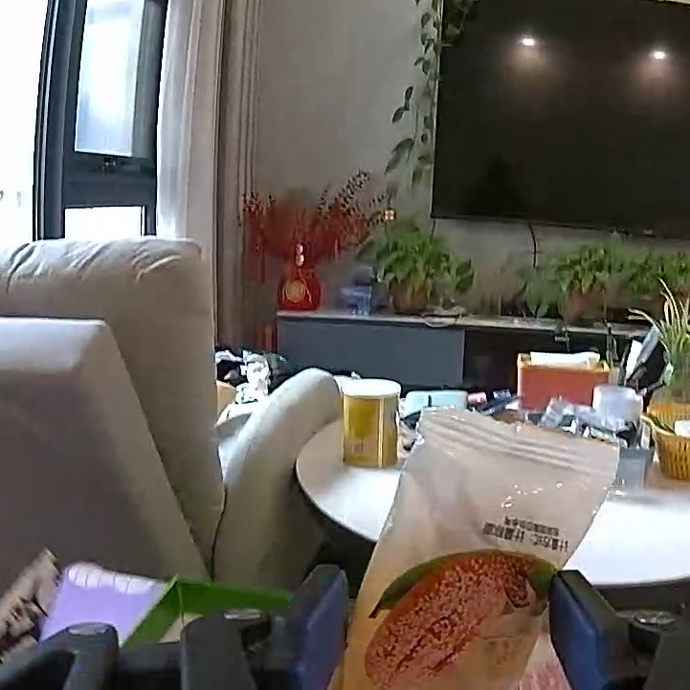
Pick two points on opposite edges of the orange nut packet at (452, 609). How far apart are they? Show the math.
Real size ≈ 3.4 cm
Endpoints: (365, 576), (535, 641)
Size in pixels = √((535 − 365)² + (641 − 576)²) = 182 px
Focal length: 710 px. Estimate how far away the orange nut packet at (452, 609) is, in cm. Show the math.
Depth = focal length × real size / size in pixels = 710 × 3.4 / 182 = 13.3 cm
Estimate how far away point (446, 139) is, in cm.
242.3
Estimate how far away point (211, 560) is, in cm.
85.2
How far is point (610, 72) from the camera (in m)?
2.299
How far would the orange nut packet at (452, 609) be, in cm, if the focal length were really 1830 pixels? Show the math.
Depth = focal length × real size / size in pixels = 1830 × 3.4 / 182 = 34.2 cm
